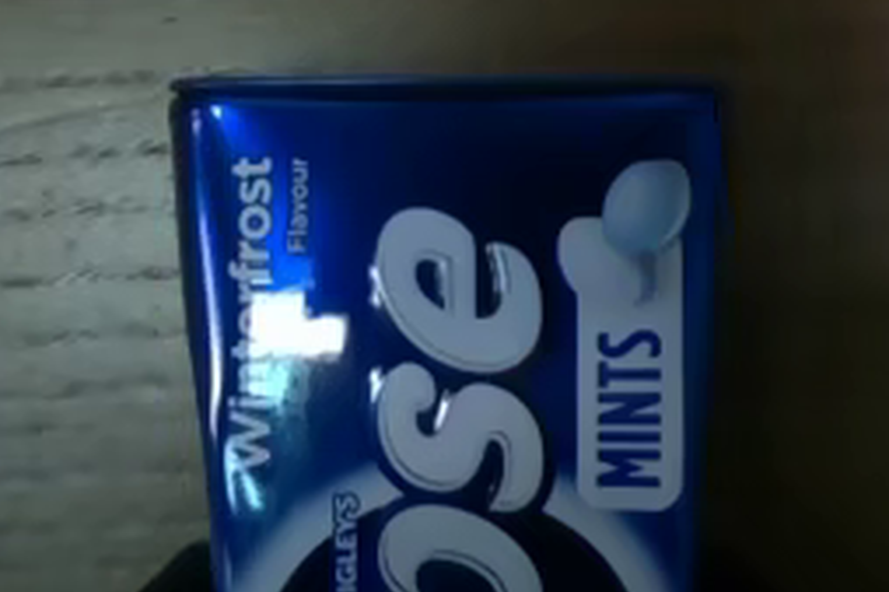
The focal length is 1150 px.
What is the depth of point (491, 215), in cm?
7.2
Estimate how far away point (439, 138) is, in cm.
7.2
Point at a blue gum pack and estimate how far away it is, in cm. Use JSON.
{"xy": [446, 229], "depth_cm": 7.2}
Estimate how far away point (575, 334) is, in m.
0.071
